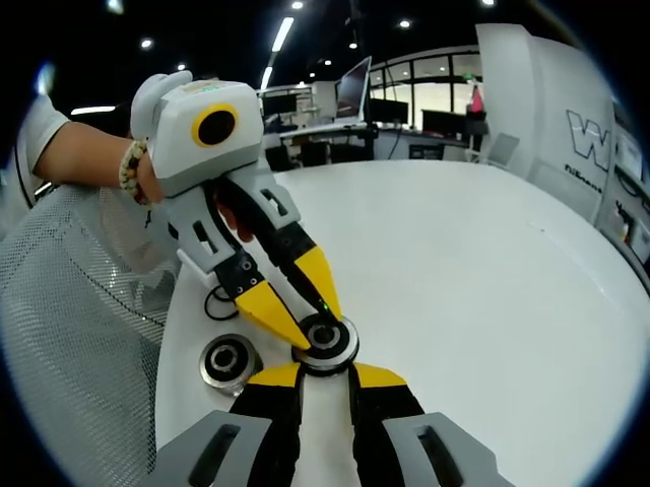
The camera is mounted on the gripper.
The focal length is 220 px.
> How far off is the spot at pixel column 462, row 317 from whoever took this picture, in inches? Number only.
5.8
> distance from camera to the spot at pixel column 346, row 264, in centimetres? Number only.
21.1
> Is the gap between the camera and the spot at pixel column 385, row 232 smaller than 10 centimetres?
No.
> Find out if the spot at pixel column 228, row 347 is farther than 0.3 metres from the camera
No.
